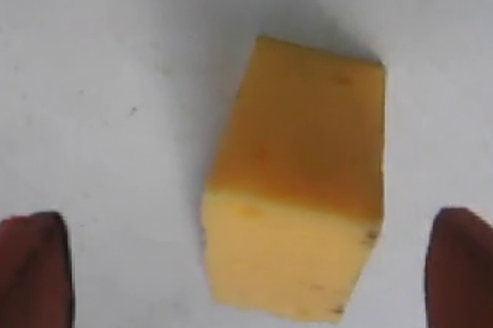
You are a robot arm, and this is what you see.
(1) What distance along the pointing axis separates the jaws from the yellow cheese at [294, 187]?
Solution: around 0.6 inches
